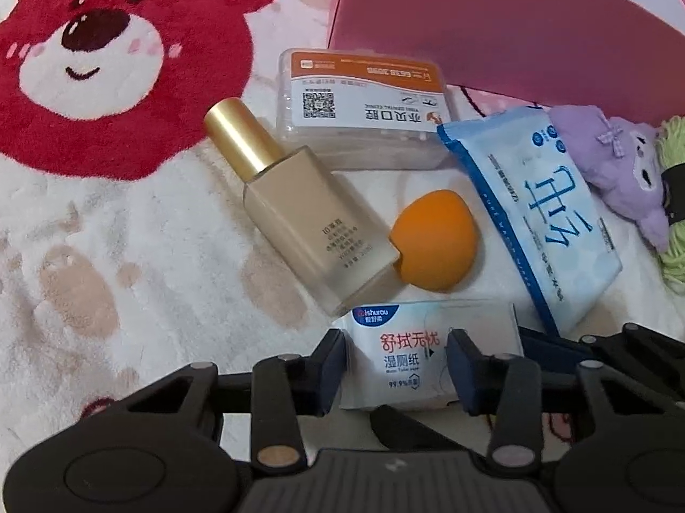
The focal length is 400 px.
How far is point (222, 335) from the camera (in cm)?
14.9
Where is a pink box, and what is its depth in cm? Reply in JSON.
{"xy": [543, 9], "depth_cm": 17.0}
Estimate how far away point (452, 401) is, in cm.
15.4
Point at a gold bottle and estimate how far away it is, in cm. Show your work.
Position in the image: (328, 239)
Endpoints: (258, 229), (329, 172)
Span in the image = sqrt((329 - 258)**2 + (229 - 172)**2) = 91 px
Actual span ~ 3.8 cm
Distance = focal length * actual span / span in the image = 400 * 3.8 / 91 = 16.7 cm
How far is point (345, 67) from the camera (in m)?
0.18
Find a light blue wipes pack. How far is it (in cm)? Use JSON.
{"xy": [533, 191], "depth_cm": 19.8}
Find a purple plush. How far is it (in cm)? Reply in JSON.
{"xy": [614, 157], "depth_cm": 22.3}
